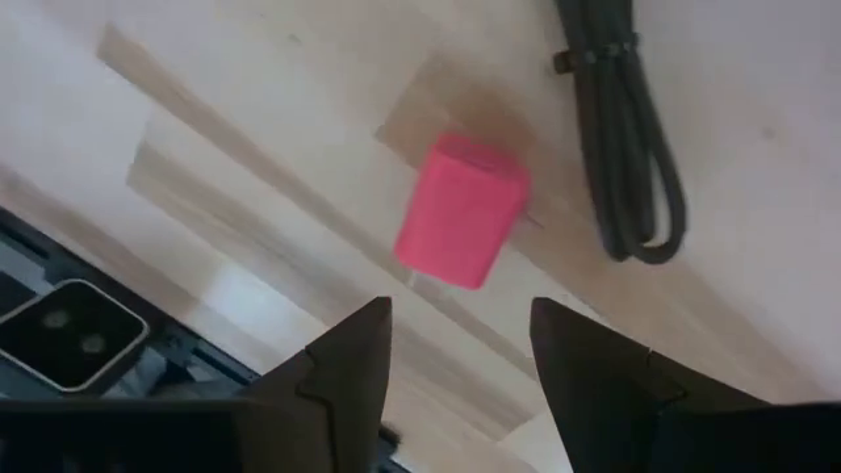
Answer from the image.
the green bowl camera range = Not found.
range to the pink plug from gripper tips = 3.3 centimetres.
